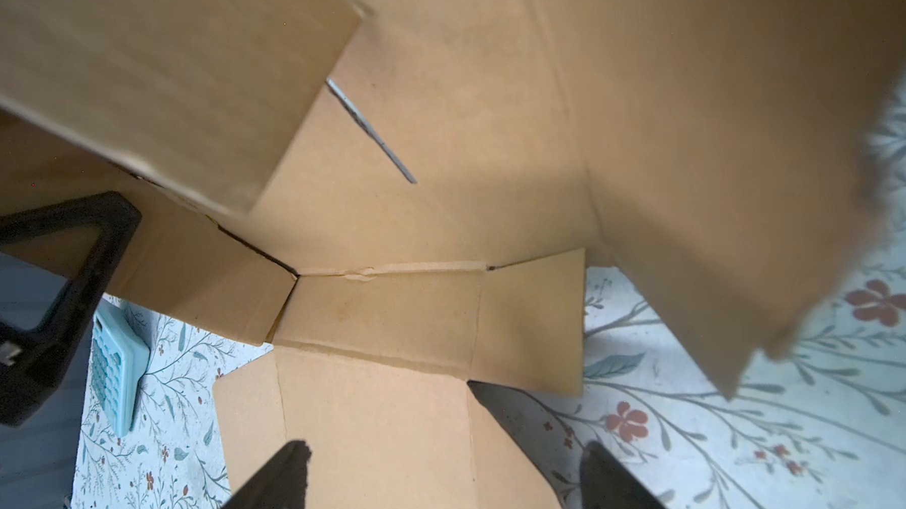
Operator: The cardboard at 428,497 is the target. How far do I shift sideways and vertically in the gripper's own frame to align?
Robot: Left by 1 cm, then down by 7 cm.
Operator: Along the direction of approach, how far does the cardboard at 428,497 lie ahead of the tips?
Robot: 3 cm.
